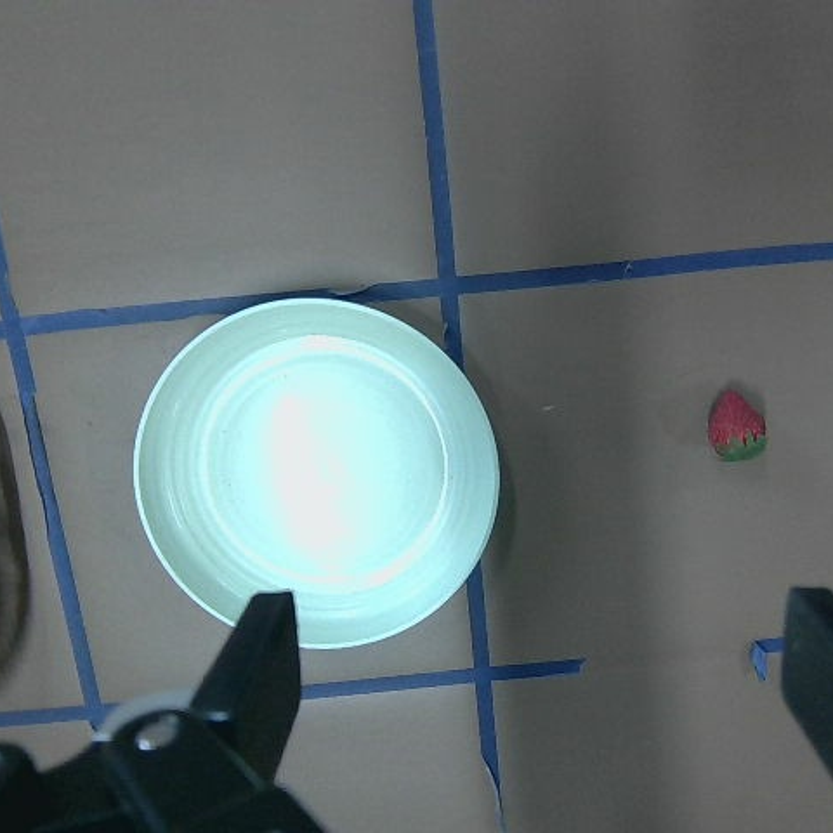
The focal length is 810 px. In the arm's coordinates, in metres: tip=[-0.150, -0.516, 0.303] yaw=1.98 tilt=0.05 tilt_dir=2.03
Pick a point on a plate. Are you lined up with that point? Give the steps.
Plate: at (318, 452)
Where the gripper would land: (485, 373)
Offset right in the picture ≈ -0.095 m
Offset up in the picture ≈ -0.041 m
Picture right, in the arm's axes = (cos(yaw), sin(yaw)) = (cos(1.98), sin(1.98)) = (-0.398, 0.917)
Picture up, in the arm's axes = (-sin(yaw), cos(yaw)) = (-0.917, -0.398)
Move = offset right · picture right + offset up · picture up = -0.095 · (-0.398, 0.917) + (-0.041) · (-0.917, -0.398) = (0.075, -0.071) m
New position = tip + move = (-0.150, -0.516) + (0.075, -0.071) = (-0.075, -0.587) m
Length of the move = √(0.075² + (-0.071)²) = 0.103 m
Lined up (within 0.02 m)? 0.103 ≥ 0.02, so no
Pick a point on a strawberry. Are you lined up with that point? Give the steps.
Strawberry: at (738, 432)
Where the gripper would land: (485, 373)
Offset right in the picture ≈ 0.137 m
Offset up in the picture ≈ -0.032 m
Picture right, in the arm's axes = (cos(yaw), sin(yaw)) = (cos(1.98), sin(1.98)) = (-0.398, 0.917)
Picture up, in the arm's axes = (-sin(yaw), cos(yaw)) = (-0.917, -0.398)
Move = offset right · picture right + offset up · picture up = 0.137 · (-0.398, 0.917) + (-0.032) · (-0.917, -0.398) = (-0.025, 0.138) m
New position = tip + move = (-0.150, -0.516) + (-0.025, 0.138) = (-0.175, -0.378) m
Length of the move = √((-0.025)² + 0.138²) = 0.140 m
Lined up (within 0.02 m)? 0.140 ≥ 0.02, so no
